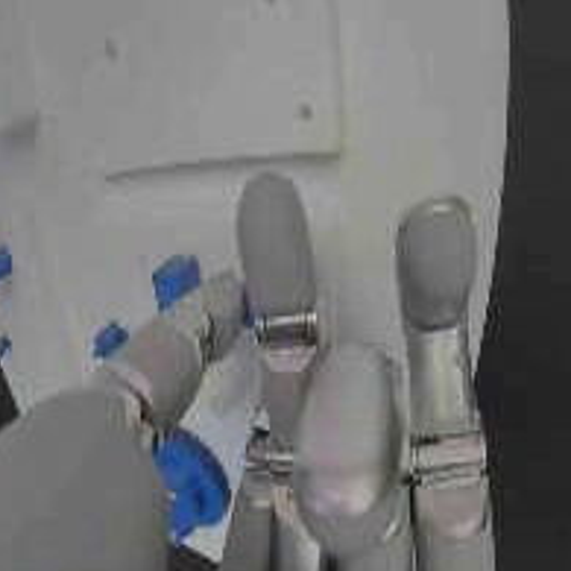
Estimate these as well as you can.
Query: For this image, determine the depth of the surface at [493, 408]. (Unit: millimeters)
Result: I'd say 139 millimeters.
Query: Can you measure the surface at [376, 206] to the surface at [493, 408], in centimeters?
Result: Somewhere around 7.6 centimeters.
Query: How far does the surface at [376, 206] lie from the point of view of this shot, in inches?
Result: It's about 5.2 inches away.
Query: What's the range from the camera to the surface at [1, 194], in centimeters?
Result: It's about 21.4 centimeters away.
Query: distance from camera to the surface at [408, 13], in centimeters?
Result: 10.8 centimeters or so.
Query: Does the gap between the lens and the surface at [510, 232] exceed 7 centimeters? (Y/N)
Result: Y
